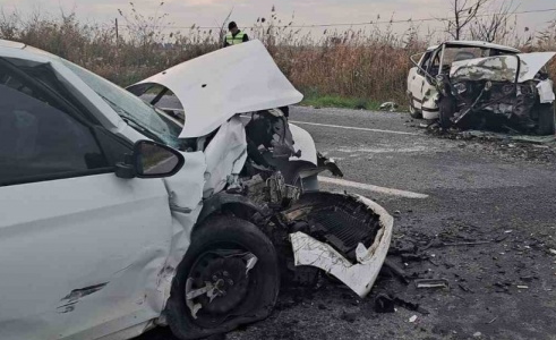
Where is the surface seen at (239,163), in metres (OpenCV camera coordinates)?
(-0.22, -0.04, 3.48)

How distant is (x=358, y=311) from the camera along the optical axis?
11.6ft

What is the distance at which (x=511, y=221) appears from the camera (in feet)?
16.8

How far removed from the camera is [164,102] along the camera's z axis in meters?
4.31

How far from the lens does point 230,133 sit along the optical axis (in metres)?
3.37

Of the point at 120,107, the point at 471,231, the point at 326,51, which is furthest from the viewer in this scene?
the point at 326,51

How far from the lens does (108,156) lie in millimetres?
2703

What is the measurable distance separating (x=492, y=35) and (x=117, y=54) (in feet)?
33.9

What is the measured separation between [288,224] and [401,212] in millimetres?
2064

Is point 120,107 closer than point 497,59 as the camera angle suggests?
Yes

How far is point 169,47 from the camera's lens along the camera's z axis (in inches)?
707

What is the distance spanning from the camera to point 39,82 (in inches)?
107

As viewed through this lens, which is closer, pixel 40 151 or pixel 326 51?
pixel 40 151

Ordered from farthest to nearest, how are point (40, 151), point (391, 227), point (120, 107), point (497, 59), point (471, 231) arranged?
point (497, 59) → point (471, 231) → point (391, 227) → point (120, 107) → point (40, 151)

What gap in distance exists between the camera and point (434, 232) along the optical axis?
15.9 feet

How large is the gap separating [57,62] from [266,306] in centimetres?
165

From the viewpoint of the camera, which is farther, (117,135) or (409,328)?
(409,328)

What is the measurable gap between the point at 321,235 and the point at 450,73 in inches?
261

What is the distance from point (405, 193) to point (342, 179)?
2.69 ft

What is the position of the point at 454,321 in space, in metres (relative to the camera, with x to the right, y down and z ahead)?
(1.00, 0.85, 3.38)

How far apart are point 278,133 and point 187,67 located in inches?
29.4

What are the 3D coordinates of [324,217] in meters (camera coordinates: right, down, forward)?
(0.32, 0.32, 4.10)

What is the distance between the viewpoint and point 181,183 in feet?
9.48
